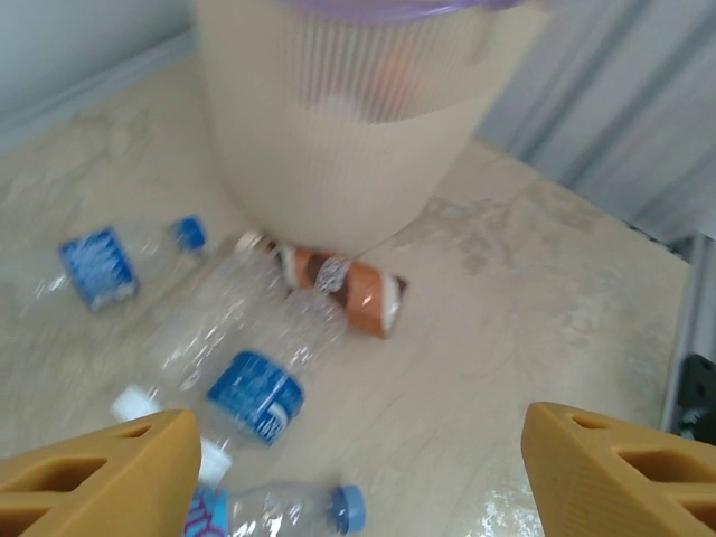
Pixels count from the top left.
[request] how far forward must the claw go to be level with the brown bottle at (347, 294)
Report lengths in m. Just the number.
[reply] 0.255
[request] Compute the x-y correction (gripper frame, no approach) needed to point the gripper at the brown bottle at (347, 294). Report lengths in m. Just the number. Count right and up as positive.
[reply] -0.008, -0.114
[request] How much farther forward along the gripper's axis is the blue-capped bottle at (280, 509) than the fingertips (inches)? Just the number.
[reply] 5.4
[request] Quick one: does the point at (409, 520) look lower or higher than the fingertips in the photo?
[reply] lower
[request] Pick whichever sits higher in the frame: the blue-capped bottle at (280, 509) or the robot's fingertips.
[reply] the robot's fingertips
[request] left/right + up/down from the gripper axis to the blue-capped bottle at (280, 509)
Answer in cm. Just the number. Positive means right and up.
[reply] -5.6, -22.8
